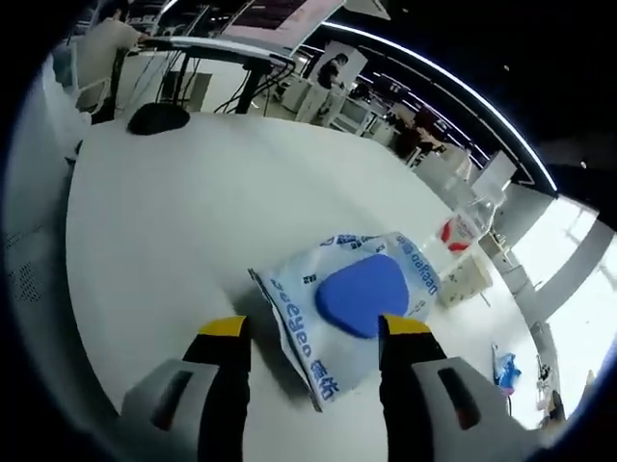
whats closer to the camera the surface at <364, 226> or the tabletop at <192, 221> The tabletop at <192, 221>
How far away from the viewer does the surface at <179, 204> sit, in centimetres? About 15.4 cm
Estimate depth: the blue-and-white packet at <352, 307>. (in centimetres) About 15.6 cm
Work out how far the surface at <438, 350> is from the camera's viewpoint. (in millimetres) About 64 mm
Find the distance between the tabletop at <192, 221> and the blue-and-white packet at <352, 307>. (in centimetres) About 15.3 cm
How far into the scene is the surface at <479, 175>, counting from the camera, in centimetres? About 416.0 cm
